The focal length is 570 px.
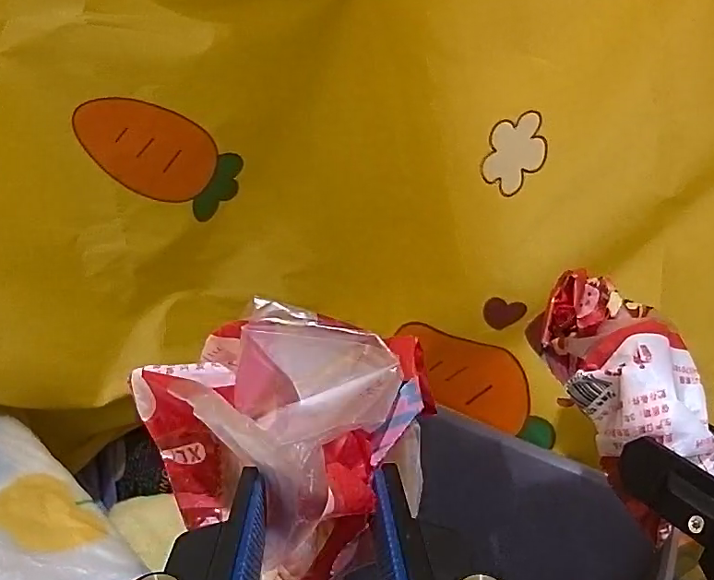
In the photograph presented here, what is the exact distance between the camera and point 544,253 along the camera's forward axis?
0.425m

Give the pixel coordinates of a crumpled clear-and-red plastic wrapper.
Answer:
(290, 405)

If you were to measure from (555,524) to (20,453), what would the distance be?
38.4cm

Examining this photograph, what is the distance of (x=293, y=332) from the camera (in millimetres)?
131

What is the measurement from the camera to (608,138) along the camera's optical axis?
15.14 inches

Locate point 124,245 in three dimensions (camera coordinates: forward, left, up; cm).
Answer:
(45.2, 19.7, 4.1)

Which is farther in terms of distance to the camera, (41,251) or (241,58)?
(241,58)

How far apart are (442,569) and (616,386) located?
108 mm

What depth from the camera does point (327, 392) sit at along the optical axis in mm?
118

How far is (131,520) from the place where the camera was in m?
0.381

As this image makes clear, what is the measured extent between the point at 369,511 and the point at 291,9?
18.07 inches

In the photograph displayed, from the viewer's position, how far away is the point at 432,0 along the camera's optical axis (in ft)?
1.476

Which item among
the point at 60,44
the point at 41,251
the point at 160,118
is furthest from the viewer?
the point at 160,118

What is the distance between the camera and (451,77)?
1.497ft

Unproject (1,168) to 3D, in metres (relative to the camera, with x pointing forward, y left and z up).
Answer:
(0.350, 0.260, 0.097)

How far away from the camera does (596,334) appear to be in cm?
18.0

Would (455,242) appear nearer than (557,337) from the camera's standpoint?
No

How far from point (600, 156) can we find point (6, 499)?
0.477 m
